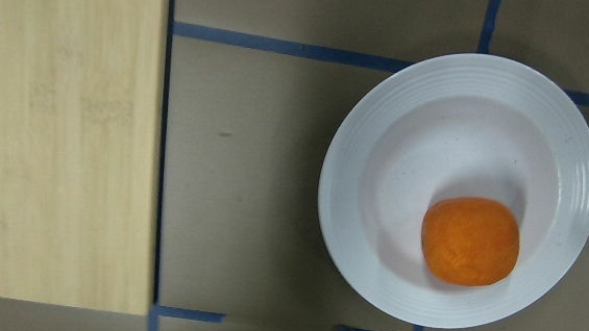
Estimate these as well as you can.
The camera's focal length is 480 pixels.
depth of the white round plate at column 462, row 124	38.2 centimeters.
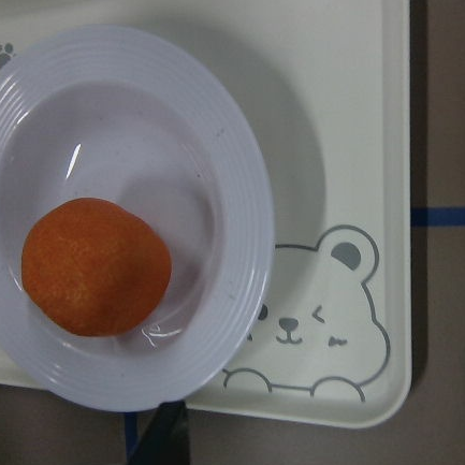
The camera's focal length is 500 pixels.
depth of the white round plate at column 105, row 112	29.2 centimeters.
